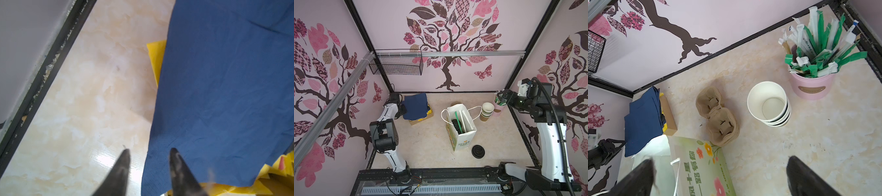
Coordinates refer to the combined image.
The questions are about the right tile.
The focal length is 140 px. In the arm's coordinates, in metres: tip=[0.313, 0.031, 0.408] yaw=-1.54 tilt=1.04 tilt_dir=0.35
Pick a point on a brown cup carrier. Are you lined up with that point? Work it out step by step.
Brown cup carrier: pixel (718, 115)
Where the gripper would land if lowered vertically: (786, 164)
Error right in the image ≈ -0.184 m
Error up in the image ≈ 0.146 m
Image right, in the arm's axes = (cos(yaw), sin(yaw)) = (cos(-1.54), sin(-1.54)) = (0.031, -1.000)
Image up, in the arm's axes = (-sin(yaw), cos(yaw)) = (1.000, 0.031)
Move = error right × image right + error up × image up = -0.184 × (0.031, -1.000) + 0.146 × (1.000, 0.031) = (0.140, 0.189) m
New position = tip + move = (0.313, 0.031) + (0.140, 0.189) = (0.453, 0.220) m
Distance to move = √(0.140² + 0.189²) = 0.235 m
Lined up (within 0.02 m)? 0.235 ≥ 0.02, so no
